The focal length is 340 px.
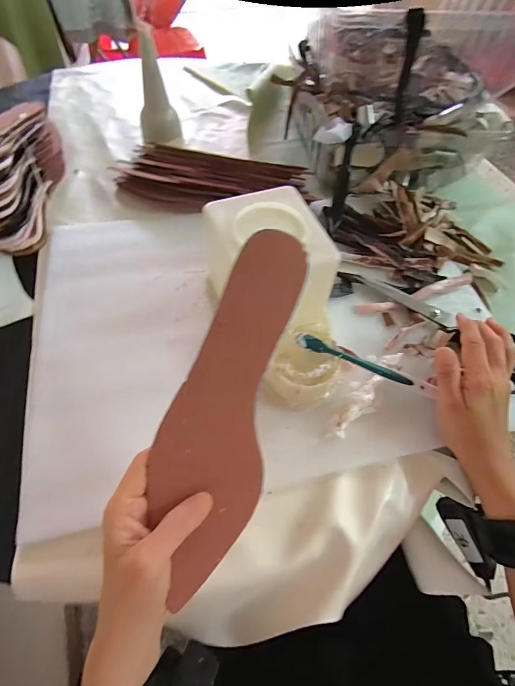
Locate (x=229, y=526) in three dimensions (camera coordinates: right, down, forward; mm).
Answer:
(-20, 133, 248)

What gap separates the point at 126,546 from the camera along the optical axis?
22.8cm

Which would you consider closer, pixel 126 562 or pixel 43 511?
pixel 126 562

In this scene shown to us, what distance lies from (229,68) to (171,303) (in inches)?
25.29

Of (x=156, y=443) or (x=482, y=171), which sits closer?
(x=156, y=443)

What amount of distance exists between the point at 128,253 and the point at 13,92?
1.679ft

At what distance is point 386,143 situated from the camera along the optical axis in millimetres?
458

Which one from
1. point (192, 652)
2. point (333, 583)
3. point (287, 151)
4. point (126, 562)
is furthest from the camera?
point (287, 151)

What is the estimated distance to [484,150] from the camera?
1.627ft

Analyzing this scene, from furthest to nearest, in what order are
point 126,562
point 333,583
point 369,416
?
point 369,416 → point 333,583 → point 126,562

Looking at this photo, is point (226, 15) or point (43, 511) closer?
point (43, 511)

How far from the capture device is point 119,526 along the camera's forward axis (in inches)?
9.21

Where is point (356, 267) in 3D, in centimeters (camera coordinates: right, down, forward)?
(12.6, -9.6, 43.7)

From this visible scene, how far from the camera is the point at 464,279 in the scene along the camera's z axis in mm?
431

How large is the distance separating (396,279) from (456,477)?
23.5 centimetres

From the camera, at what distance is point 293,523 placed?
11.70 inches

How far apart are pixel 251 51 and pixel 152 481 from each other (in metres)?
1.841

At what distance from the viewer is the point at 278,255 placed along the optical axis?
251 millimetres

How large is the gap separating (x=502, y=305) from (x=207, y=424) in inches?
16.16

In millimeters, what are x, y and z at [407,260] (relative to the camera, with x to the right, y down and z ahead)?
(192, -106, 440)

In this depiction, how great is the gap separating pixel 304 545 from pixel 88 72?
0.923 m

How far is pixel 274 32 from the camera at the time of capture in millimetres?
1567

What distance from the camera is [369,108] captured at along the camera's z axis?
0.429 metres
